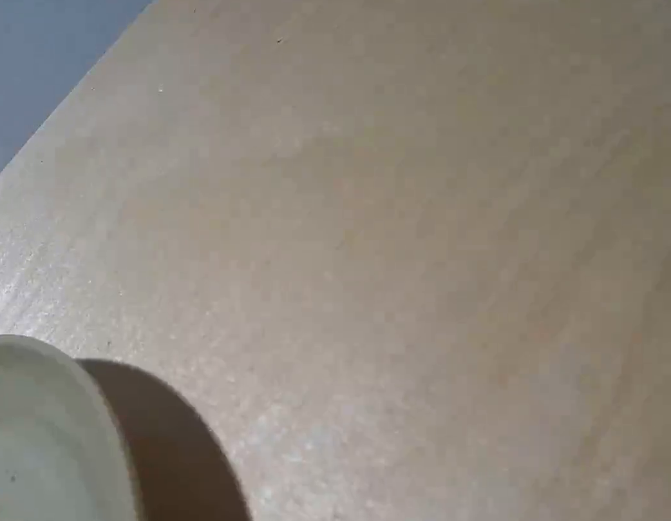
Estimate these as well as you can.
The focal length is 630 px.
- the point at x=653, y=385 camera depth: 10.1 cm.
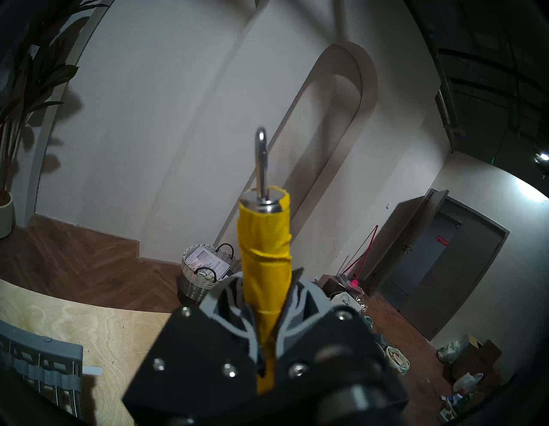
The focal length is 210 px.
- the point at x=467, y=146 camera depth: 331.9 cm.
